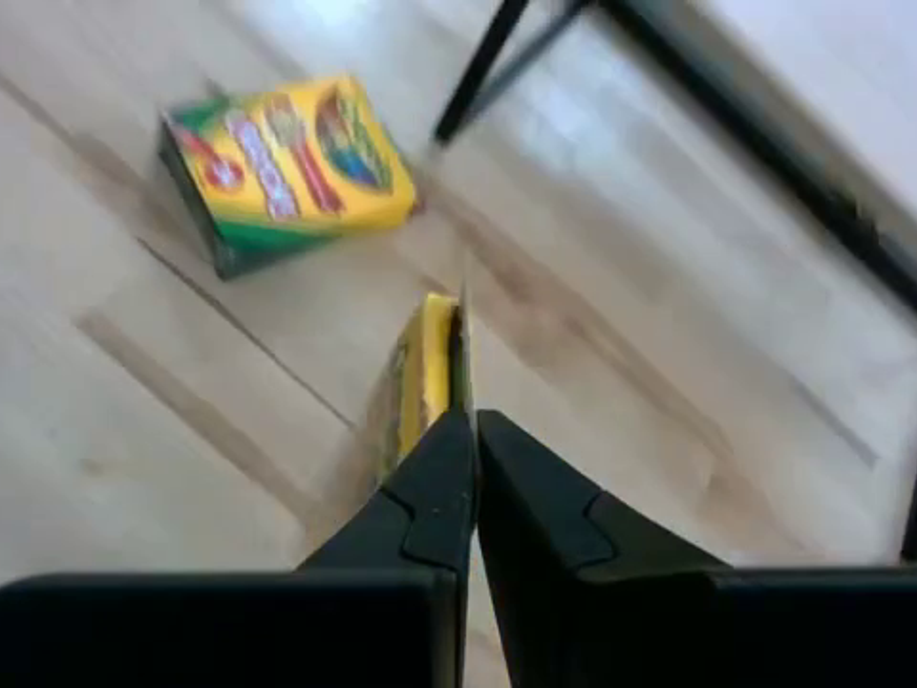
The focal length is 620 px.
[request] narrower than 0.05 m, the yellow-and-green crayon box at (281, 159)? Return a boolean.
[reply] False
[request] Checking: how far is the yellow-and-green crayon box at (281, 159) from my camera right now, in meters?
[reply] 0.289 m
